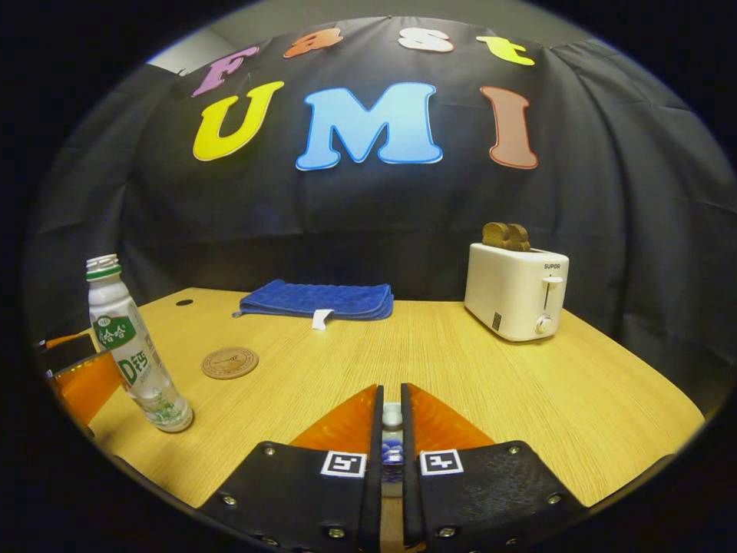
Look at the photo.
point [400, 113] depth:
0.51 m
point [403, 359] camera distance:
0.33 m
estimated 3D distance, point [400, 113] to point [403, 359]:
0.64 m
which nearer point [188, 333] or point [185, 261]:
point [188, 333]
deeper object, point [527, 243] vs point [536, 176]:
point [536, 176]
